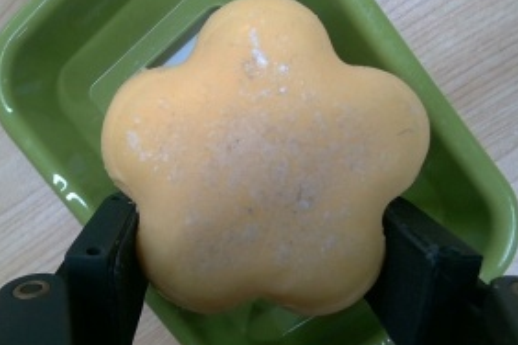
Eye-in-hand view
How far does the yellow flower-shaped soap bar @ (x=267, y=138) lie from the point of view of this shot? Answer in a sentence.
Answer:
The camera is separated from the yellow flower-shaped soap bar @ (x=267, y=138) by 7.5 centimetres.
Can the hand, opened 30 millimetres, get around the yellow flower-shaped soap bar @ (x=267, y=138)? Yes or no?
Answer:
no
